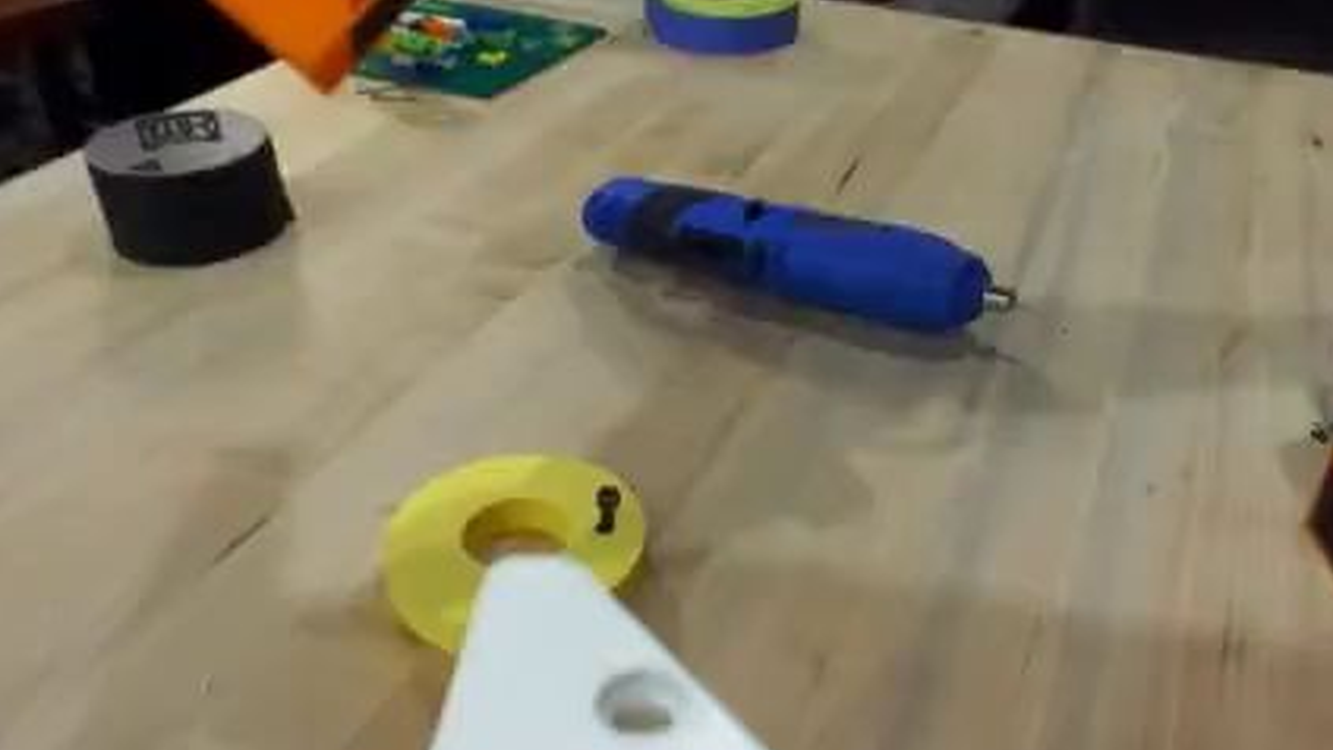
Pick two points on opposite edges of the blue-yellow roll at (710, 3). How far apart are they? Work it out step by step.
Physical span: about 12.0 cm
Edges: (644, 3), (802, 3)
Span in pixels = 802 - 644 = 158 px
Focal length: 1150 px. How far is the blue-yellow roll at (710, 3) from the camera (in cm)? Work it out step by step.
Depth = focal length * physical span / span in pixels = 1150 * 12.0 / 158 = 87.3 cm
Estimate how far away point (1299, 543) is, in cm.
43.5
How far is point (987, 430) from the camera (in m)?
0.484
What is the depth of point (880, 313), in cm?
53.1
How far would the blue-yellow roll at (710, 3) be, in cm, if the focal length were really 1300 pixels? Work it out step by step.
Depth = focal length * physical span / span in pixels = 1300 * 12.0 / 158 = 98.7 cm
